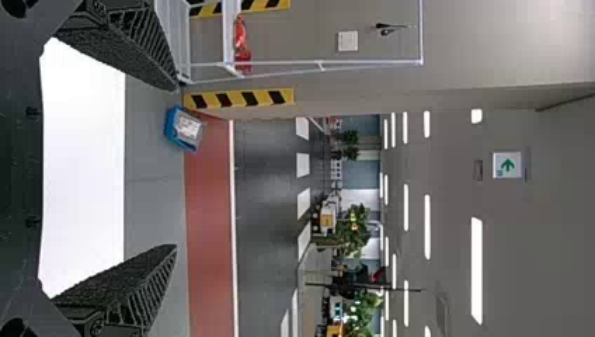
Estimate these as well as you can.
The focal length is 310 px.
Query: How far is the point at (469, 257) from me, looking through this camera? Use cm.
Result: 405.9 centimeters.
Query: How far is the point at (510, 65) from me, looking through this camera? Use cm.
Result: 179.0 centimeters.
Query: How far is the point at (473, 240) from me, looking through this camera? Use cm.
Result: 384.0 centimeters.
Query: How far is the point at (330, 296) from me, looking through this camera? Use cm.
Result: 1085.7 centimeters.
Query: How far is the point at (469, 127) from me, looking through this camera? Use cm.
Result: 400.5 centimeters.
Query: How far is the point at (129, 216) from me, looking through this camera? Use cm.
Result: 163.1 centimeters.
